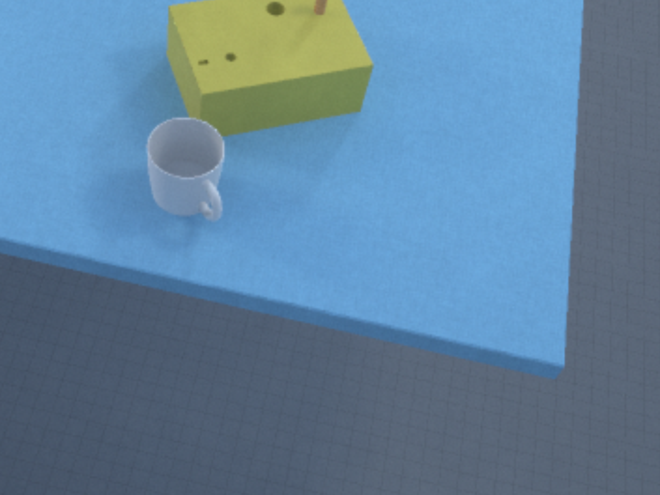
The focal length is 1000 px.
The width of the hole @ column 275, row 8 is 0.021m.
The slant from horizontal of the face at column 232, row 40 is 0 deg.
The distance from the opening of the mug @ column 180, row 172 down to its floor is 0.063m.
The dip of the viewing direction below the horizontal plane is 55 deg.
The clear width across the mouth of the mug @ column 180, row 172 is 0.075m.
